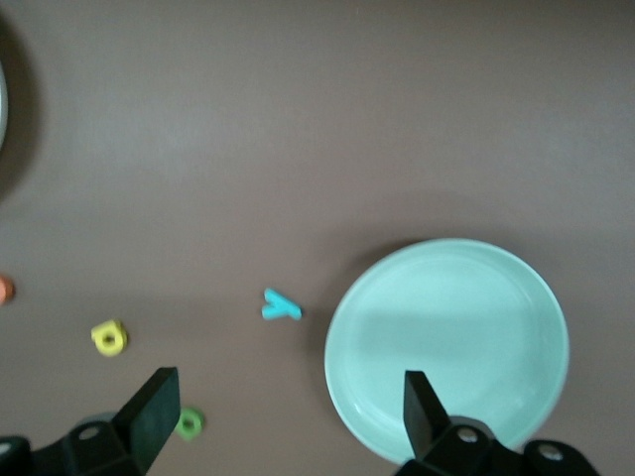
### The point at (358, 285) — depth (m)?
0.300

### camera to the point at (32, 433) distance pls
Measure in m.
0.351

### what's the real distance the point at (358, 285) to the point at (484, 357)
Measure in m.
0.135

